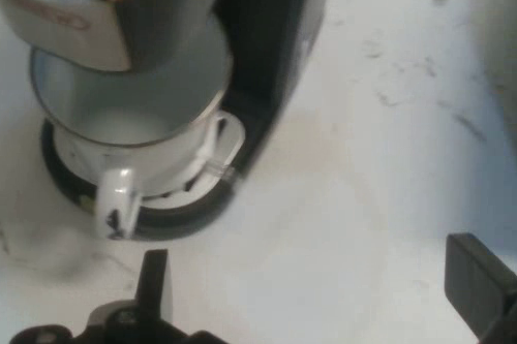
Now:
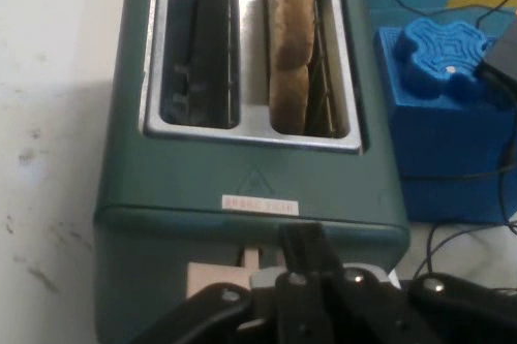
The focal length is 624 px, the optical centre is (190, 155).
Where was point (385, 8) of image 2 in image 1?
out of view
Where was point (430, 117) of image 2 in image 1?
out of view
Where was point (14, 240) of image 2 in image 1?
[437, 83]
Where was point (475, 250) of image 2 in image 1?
out of view
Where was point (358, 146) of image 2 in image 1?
out of view
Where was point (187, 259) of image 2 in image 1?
out of view
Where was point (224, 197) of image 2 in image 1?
out of view
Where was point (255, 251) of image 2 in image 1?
out of view
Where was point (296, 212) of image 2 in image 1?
out of view
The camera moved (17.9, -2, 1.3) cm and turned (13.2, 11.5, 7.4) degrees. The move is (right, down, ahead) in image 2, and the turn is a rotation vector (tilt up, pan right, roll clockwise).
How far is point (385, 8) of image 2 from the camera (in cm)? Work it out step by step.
Same point in image 1: out of view, so can't triangulate
Depth by eye ≈ 115.8 cm
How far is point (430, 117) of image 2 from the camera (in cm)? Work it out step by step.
Same point in image 1: out of view, so can't triangulate
Depth by eye ≈ 85.6 cm
